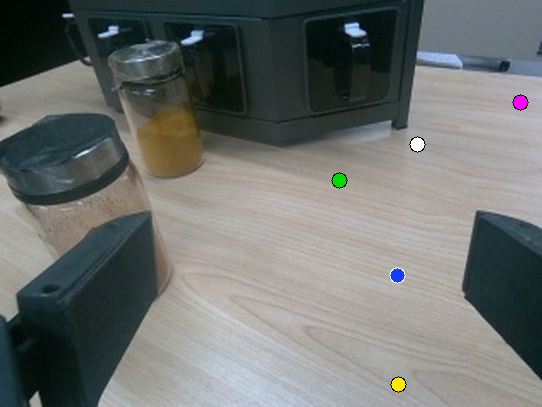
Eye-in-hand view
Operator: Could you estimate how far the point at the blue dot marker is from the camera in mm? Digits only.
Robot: 233
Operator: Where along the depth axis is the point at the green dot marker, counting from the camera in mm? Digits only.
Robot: 325
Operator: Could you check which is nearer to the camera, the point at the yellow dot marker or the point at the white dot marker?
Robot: point at the yellow dot marker
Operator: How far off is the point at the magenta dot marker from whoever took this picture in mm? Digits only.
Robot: 438
